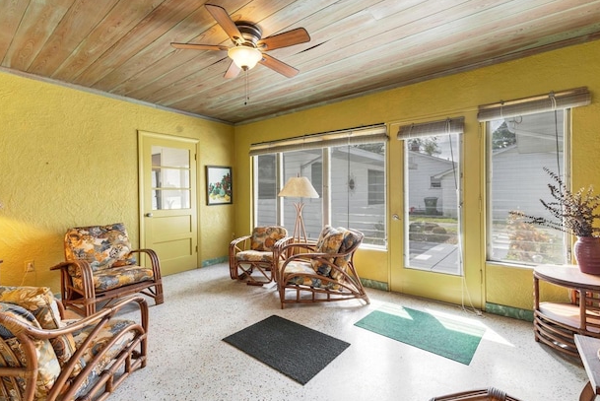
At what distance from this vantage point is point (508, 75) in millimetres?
2675

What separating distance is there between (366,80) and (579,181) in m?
2.26

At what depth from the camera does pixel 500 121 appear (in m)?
2.79

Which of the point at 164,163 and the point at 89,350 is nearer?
the point at 89,350

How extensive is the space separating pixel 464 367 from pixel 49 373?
2451mm

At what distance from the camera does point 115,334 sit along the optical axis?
155cm

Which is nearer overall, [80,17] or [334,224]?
[80,17]

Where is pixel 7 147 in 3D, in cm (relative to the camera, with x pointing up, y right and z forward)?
(57, -314, 282)

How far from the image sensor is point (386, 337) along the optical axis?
92.7 inches

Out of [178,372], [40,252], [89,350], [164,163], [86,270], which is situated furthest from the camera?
[164,163]

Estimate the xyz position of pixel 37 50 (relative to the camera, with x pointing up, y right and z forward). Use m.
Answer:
(1.39, -2.44, 2.44)

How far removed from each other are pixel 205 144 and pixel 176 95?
3.69ft

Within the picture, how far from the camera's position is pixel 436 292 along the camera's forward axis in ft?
10.3

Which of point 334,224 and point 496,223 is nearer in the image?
point 496,223

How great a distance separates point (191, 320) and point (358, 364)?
1648 millimetres

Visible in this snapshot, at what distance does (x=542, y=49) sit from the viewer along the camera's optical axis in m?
2.50

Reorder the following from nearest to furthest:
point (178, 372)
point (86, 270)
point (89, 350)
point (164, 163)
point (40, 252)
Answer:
1. point (89, 350)
2. point (178, 372)
3. point (86, 270)
4. point (40, 252)
5. point (164, 163)

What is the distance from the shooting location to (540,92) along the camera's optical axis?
2.53 metres

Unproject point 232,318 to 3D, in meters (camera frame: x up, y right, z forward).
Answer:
(-1.18, -0.69, 2.71)

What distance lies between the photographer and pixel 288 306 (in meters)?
2.98

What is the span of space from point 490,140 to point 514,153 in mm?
250

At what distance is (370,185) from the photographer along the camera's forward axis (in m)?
3.63

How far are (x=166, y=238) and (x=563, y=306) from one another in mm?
4668
